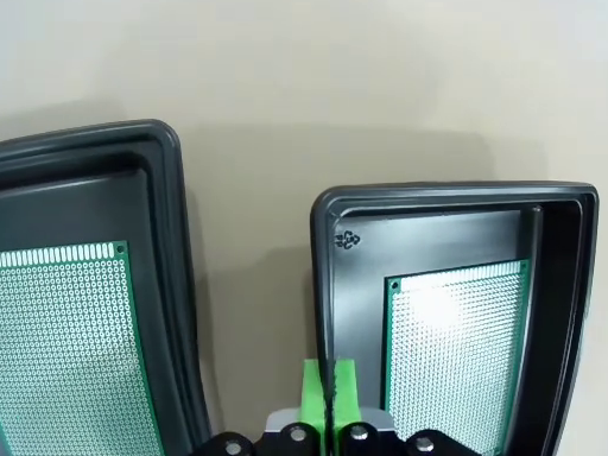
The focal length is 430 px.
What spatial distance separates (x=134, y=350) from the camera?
0.159 meters

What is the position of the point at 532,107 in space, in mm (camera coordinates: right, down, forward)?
(122, -67, 202)

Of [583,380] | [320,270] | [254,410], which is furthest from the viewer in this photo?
[583,380]

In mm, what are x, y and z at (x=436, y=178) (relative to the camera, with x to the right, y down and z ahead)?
(61, -23, 189)

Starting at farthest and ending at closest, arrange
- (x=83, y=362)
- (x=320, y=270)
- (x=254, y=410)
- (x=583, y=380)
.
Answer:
(x=583, y=380) > (x=254, y=410) > (x=83, y=362) > (x=320, y=270)

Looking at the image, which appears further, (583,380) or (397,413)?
(583,380)

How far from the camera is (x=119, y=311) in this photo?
6.15 inches

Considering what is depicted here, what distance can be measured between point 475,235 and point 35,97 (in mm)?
193

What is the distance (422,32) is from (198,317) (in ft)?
0.528

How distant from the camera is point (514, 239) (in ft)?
0.595

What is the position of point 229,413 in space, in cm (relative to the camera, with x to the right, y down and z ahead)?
(-3.4, 8.1, 17.5)

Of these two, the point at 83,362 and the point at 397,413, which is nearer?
the point at 83,362

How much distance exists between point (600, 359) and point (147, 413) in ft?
0.948

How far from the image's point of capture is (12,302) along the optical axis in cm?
14.3

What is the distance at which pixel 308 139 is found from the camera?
17.2 cm

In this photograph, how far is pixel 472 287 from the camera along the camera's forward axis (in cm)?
17.9

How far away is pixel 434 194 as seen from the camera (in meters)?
0.140

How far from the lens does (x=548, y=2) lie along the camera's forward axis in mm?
200

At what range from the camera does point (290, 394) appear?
0.181 m

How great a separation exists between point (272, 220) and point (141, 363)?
0.080m

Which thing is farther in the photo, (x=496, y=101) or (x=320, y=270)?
(x=496, y=101)

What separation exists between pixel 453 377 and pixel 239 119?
0.150 metres

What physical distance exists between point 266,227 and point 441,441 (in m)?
0.104
